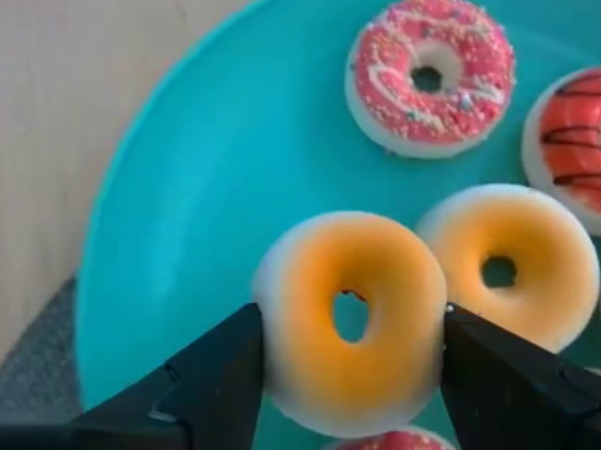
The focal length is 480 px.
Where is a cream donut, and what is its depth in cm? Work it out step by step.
Location: (498, 220)
Endpoints: (428, 213), (596, 297)
Span in pixels = sqrt((596 - 428)^2 + (297 - 213)^2) = 188 px
Real span: about 4.6 cm
Depth = focal length * real span / span in pixels = 480 * 4.6 / 188 = 11.7 cm
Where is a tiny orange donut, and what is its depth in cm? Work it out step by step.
Location: (349, 388)
Endpoints: (339, 211), (368, 434)
Span in pixels = sqrt((368 - 339)^2 + (434 - 211)^2) = 225 px
Real span: about 4.9 cm
Depth = focal length * real span / span in pixels = 480 * 4.9 / 225 = 10.5 cm
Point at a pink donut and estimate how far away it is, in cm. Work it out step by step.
Location: (430, 82)
Endpoints: (347, 75), (512, 75)
Span in pixels = 512 - 347 = 165 px
Real span: about 4.7 cm
Depth = focal length * real span / span in pixels = 480 * 4.7 / 165 = 13.7 cm
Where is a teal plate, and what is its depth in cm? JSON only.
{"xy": [246, 156], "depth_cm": 15.0}
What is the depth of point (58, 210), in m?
0.16
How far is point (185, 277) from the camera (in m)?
0.14
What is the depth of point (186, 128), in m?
0.14
